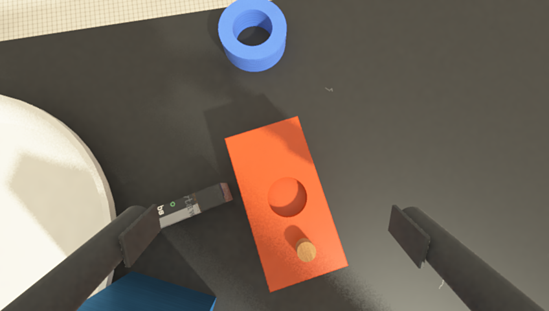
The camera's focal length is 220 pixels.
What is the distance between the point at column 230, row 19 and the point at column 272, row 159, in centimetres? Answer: about 12 centimeters
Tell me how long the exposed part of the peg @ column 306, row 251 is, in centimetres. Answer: about 1 centimeter
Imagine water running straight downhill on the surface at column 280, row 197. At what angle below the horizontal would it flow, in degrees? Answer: about 0 deg
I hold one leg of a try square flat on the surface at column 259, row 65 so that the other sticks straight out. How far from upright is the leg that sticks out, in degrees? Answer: about 90 deg
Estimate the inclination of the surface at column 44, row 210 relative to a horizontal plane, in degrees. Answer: about 0 deg
